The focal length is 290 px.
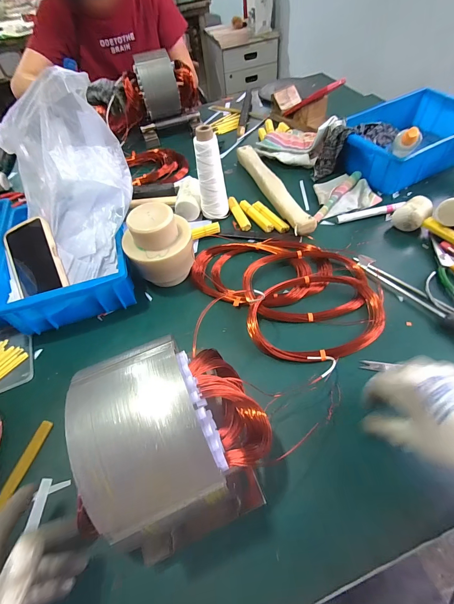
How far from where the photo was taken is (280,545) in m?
0.303

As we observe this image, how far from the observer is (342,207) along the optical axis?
0.589 meters

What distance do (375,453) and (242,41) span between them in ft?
9.212

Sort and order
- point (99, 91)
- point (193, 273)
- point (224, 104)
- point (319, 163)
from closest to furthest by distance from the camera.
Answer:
point (193, 273), point (319, 163), point (99, 91), point (224, 104)

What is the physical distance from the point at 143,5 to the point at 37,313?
1037mm

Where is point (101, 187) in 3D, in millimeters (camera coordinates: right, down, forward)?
(-227, -206, 520)

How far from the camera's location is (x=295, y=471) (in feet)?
1.117

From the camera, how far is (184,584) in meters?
0.295

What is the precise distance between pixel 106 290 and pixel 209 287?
17.2 centimetres

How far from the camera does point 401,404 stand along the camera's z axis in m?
0.281

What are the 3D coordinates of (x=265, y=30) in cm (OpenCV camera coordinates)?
(26.5, -187.4, 198.7)

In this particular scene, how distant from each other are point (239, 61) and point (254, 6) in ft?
0.985

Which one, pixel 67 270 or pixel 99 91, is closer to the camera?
pixel 67 270

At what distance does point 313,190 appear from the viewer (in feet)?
2.112

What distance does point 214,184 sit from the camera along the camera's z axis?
0.574 metres

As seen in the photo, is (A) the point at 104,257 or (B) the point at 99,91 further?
(B) the point at 99,91

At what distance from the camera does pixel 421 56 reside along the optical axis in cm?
126.2

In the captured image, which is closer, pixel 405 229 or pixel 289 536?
pixel 289 536

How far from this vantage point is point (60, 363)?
1.476ft

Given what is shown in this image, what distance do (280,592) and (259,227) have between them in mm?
534

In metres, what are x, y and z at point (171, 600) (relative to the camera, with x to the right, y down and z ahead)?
(-0.056, 0.299, 0.288)

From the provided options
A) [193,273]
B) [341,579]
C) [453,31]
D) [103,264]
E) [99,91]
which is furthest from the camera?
[453,31]

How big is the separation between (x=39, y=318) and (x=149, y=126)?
667 mm
